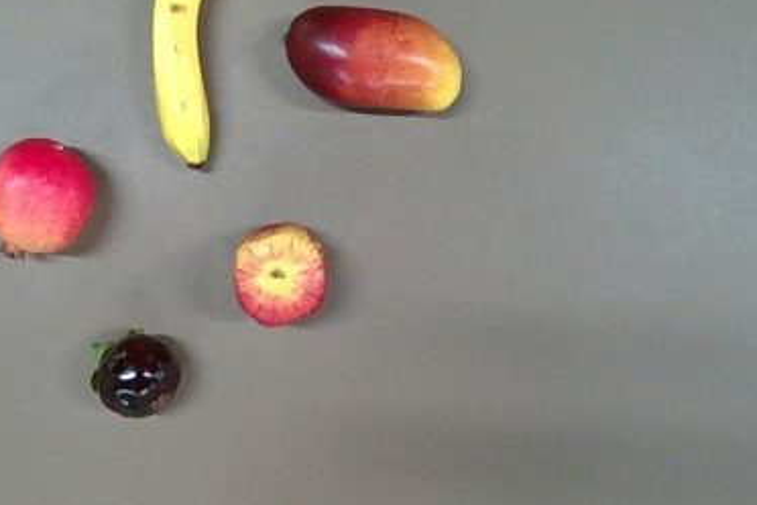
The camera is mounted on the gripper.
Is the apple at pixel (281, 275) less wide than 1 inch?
No

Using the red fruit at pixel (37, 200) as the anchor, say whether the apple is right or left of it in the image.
Right

